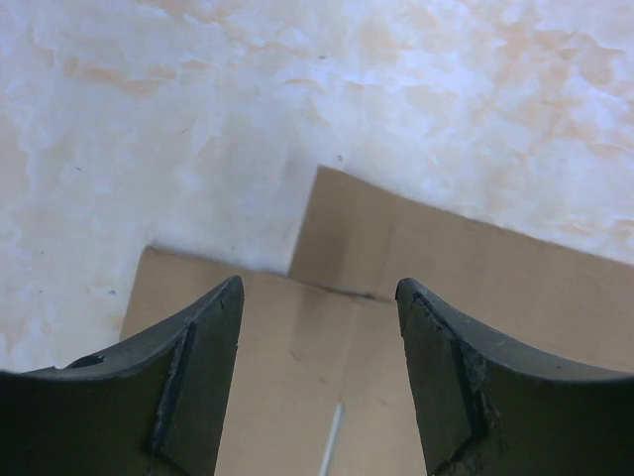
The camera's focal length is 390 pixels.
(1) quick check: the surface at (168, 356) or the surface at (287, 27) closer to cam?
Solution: surface at (168, 356)
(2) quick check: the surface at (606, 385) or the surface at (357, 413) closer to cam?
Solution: surface at (606, 385)
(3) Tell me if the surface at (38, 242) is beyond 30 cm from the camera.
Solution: No
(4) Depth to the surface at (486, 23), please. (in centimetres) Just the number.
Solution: 23.1
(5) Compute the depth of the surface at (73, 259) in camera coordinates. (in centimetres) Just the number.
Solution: 20.5
